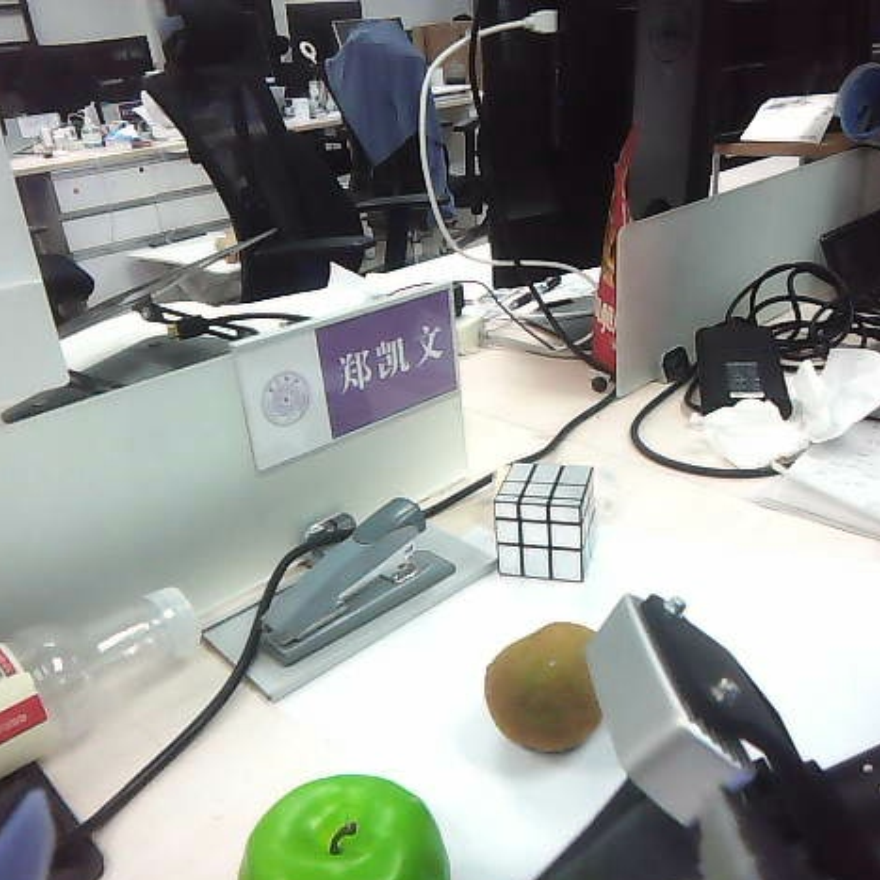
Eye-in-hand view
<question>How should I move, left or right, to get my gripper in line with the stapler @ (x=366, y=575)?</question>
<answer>left</answer>
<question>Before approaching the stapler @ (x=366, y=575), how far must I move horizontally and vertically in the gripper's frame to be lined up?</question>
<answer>4.7 cm left; 24.4 cm down</answer>
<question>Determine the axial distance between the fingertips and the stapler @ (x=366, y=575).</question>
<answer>around 36.3 cm</answer>
